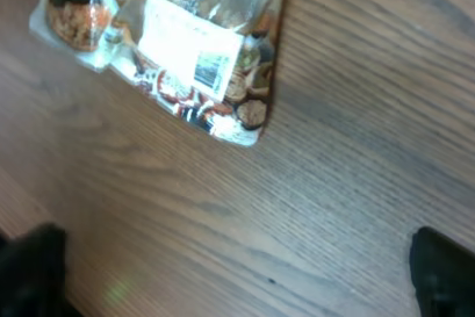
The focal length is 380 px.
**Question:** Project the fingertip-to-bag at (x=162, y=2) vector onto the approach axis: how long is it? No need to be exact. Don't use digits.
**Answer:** One hundred three millimetres.

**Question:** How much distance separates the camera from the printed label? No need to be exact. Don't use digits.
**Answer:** One hundred seventy-three millimetres.

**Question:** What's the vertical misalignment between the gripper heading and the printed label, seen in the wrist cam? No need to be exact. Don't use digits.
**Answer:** Up: twenty-five millimetres.

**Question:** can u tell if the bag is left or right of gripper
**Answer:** Left.

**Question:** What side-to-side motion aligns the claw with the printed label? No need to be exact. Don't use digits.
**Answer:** Left: twenty-eight millimetres.

